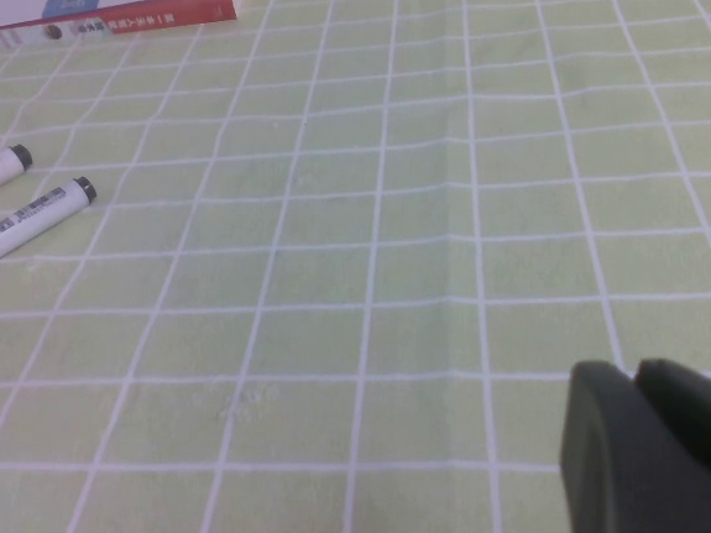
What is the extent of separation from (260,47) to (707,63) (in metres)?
0.273

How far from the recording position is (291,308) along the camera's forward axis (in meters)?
0.320

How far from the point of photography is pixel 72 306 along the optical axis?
0.343m

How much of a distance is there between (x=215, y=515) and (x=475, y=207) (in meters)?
0.182

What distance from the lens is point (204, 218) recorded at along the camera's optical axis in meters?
0.378

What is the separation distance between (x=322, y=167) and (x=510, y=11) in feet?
0.596

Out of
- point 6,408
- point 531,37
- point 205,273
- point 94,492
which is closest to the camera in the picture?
point 94,492

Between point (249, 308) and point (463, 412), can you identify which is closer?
point (463, 412)

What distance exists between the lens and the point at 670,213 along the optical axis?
12.88 inches

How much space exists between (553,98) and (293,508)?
0.873 feet

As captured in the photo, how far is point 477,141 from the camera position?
0.389 metres

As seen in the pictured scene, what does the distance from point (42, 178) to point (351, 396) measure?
9.86 inches

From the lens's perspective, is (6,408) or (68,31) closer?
(6,408)

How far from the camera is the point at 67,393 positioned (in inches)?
11.95

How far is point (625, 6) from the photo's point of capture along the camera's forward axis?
46.5cm

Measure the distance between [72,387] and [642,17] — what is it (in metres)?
0.378

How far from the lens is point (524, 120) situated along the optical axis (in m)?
0.395

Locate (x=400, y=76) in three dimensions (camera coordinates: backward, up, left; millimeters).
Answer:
(-450, 114, -27)

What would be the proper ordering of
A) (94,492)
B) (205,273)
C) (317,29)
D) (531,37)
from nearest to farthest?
(94,492) → (205,273) → (531,37) → (317,29)

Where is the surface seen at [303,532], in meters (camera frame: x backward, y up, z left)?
(-0.240, -0.086, 0.017)

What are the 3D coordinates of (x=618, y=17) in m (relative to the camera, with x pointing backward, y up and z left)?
(-0.457, 0.149, -0.158)

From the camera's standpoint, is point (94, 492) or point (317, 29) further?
point (317, 29)

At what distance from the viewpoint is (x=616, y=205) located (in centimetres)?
33.6
